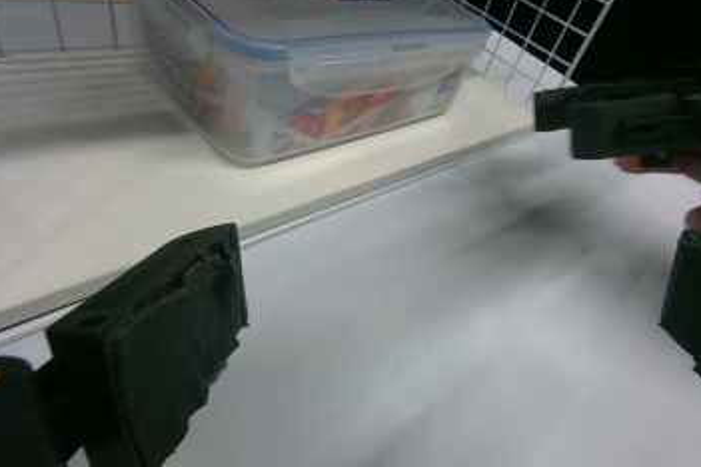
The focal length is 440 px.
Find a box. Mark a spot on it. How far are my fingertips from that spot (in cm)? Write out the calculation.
Where the fingertips would meet: at (450, 256), depth ≈ 11.4 cm
Box: at (310, 68), depth ≈ 19.3 cm
Ahead = object depth − fingertip depth = 19.3 − 11.4 = 7.9 cm
Right of the fingertips ≈ -5.6 cm
Down from the fingertips ≈ -7.8 cm
Straight-line distance = √(ahead² + right² + down²) = √(7.9² + (-5.6)² + (-7.8)²) = 12.4 cm
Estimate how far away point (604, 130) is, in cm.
17.9
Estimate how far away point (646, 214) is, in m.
0.355
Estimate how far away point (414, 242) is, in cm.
24.2
